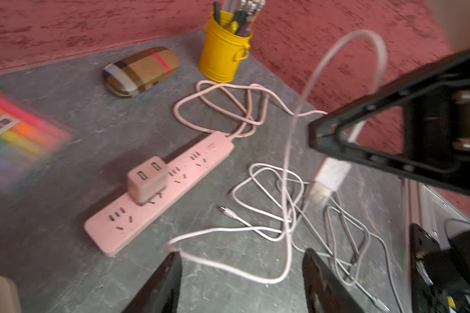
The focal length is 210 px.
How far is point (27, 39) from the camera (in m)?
0.33
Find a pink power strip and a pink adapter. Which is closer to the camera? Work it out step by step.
Pink power strip: at (198, 165), depth ≈ 31.9 cm
Pink adapter: at (146, 180), depth ≈ 22.9 cm
Depths: 22.9 < 31.9
Answer: pink adapter
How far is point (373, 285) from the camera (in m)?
0.35
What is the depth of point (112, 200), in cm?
27.1
